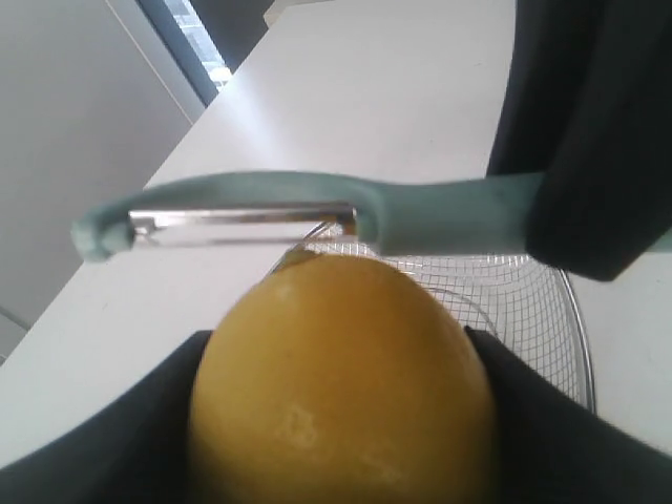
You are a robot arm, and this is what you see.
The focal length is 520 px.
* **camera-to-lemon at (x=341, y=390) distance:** 0.08 m
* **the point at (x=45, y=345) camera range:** 0.48 m
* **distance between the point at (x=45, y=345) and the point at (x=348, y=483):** 0.49 m
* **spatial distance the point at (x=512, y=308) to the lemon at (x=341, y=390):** 0.26 m
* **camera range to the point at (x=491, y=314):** 0.33 m
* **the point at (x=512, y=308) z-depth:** 0.32 m
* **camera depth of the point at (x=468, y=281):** 0.35 m
